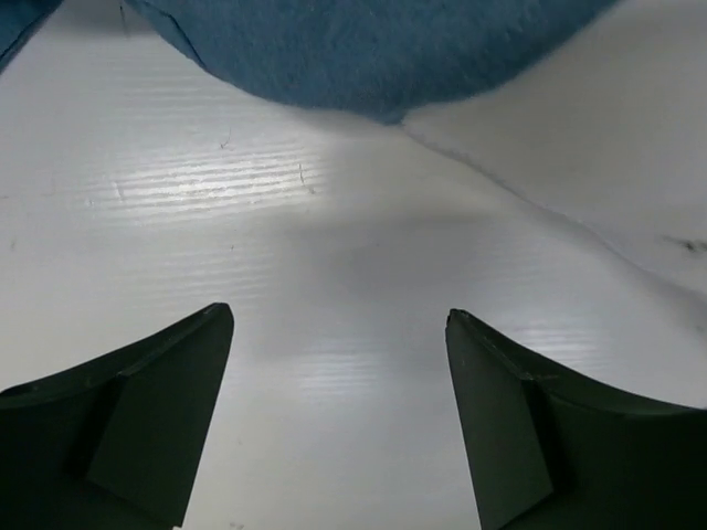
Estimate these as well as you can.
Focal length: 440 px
The spot at pixel (645, 371) lies at roughly 0.250 m from the camera.
The spot at pixel (529, 322) appears at a camera distance of 0.243 m.
The depth of the spot at pixel (317, 151) is 0.223 m.
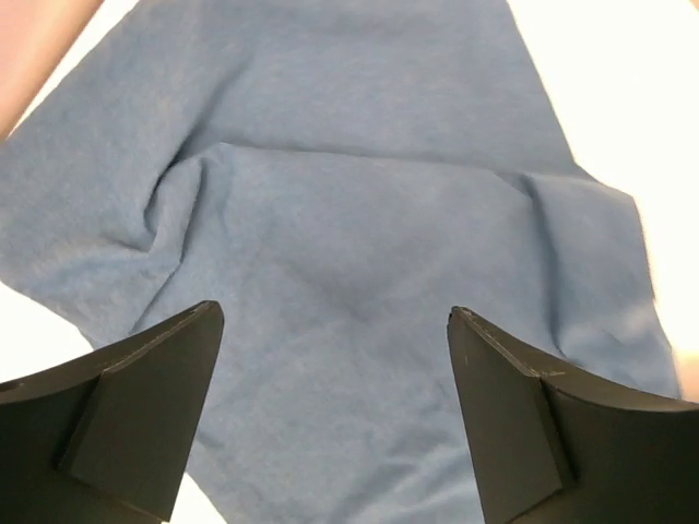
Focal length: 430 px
The spot at pixel (537, 135) lies at roughly 0.351 m from the camera.
The spot at pixel (391, 203) appears at a camera distance of 0.355 m.
The depth of the spot at pixel (442, 277) is 0.368 m.
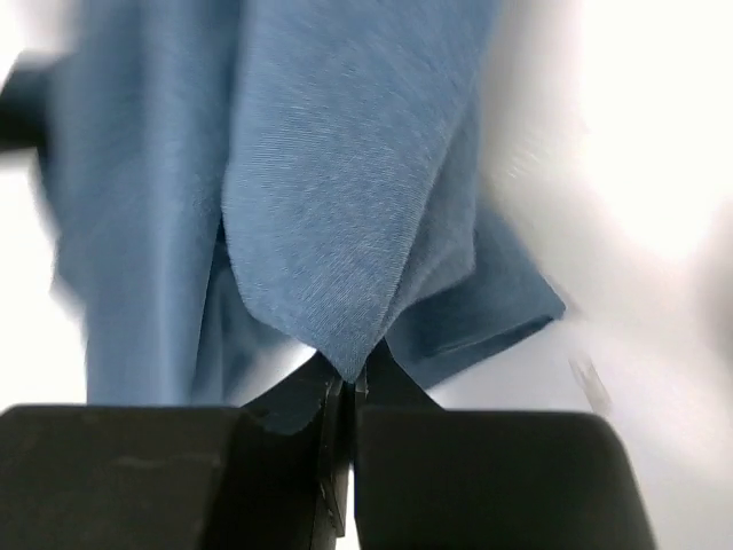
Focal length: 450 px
The spot at pixel (615, 210) lies at roughly 0.211 m from the camera.
The spot at pixel (164, 48) appears at a camera distance of 0.176 m.
The depth of the spot at pixel (368, 232) is 0.117 m.
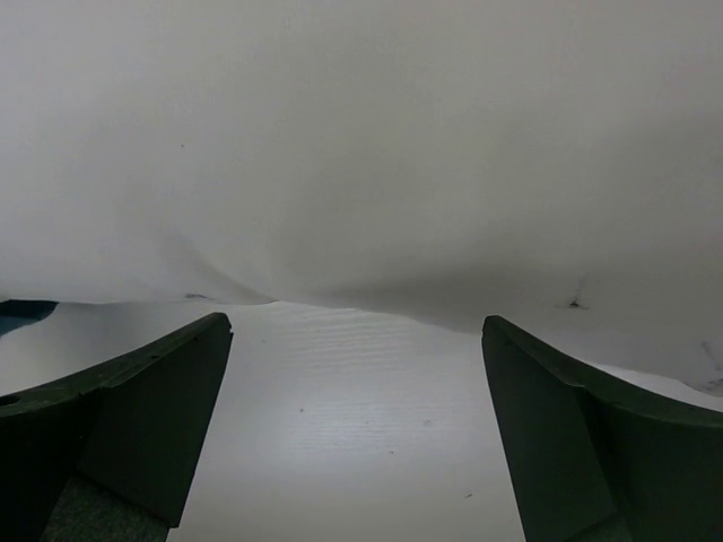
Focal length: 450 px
The spot at pixel (216, 343) lies at roughly 0.140 m from the camera.
The spot at pixel (575, 457) appears at a camera distance of 0.082 m.
The depth of the spot at pixel (703, 424) is 0.060 m.
